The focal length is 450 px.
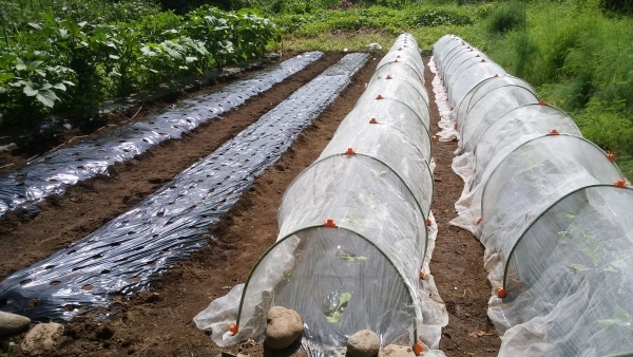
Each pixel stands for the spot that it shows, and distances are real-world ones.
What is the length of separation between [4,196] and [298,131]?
4.21m

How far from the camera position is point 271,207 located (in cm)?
529

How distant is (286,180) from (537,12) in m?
12.8

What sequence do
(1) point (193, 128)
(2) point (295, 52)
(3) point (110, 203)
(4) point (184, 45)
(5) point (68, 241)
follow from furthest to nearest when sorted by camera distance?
1. (2) point (295, 52)
2. (4) point (184, 45)
3. (1) point (193, 128)
4. (3) point (110, 203)
5. (5) point (68, 241)

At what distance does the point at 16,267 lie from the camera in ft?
12.6

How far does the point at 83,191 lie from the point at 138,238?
4.85 ft

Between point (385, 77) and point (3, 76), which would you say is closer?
point (3, 76)

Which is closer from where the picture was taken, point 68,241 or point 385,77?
point 68,241

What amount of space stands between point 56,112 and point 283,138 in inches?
141

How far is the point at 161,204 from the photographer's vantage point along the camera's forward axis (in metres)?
4.93

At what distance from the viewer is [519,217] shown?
154 inches

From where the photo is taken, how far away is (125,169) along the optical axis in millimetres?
5879

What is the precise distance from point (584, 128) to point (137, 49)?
7.62m

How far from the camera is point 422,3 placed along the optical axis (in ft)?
92.2

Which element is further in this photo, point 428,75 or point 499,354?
point 428,75

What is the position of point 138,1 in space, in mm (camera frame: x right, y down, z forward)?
(-6539, -6501, 16438)

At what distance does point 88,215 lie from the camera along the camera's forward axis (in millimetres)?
4754

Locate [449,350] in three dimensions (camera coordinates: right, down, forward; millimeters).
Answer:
(971, 1247, 3250)

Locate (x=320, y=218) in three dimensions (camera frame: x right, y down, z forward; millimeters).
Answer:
(27, 293, 3305)

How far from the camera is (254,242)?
4.57 metres

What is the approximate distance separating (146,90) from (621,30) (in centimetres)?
885

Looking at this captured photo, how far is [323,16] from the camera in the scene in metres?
23.5

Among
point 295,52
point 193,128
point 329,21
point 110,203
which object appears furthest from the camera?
point 329,21
